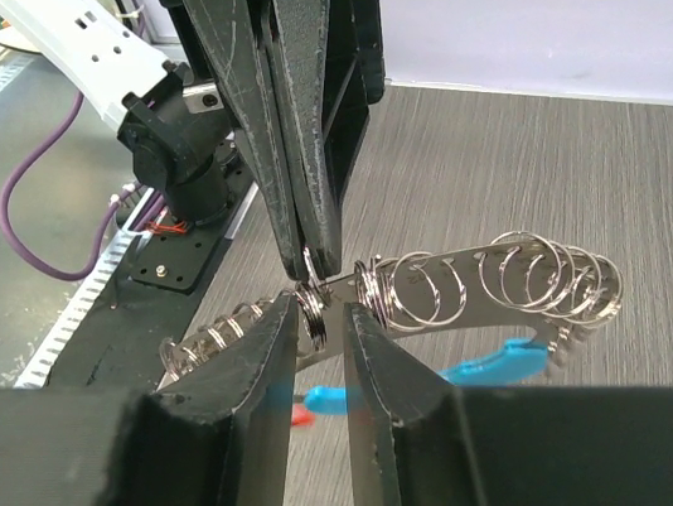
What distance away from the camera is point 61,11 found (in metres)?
0.36

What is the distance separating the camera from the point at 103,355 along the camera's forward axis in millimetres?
421

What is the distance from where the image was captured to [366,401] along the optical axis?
77 millimetres

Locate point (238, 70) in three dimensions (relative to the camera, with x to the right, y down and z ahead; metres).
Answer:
(-0.027, -0.050, 0.135)

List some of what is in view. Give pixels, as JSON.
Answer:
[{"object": "keyring", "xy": [495, 282]}]

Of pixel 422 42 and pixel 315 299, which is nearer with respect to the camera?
pixel 315 299

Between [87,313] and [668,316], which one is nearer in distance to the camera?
[668,316]

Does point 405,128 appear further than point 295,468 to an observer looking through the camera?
Yes

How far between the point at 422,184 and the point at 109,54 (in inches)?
11.89

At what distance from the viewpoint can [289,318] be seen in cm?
12.8

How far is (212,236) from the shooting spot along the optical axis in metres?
0.48

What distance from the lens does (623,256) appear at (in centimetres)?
42.2

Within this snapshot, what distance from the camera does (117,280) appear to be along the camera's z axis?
18.38 inches

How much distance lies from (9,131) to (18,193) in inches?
5.32

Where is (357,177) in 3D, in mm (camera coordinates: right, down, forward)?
(22, -79, 515)

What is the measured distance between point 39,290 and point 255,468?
490 millimetres

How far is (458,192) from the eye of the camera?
487mm

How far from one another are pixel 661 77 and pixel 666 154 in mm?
144
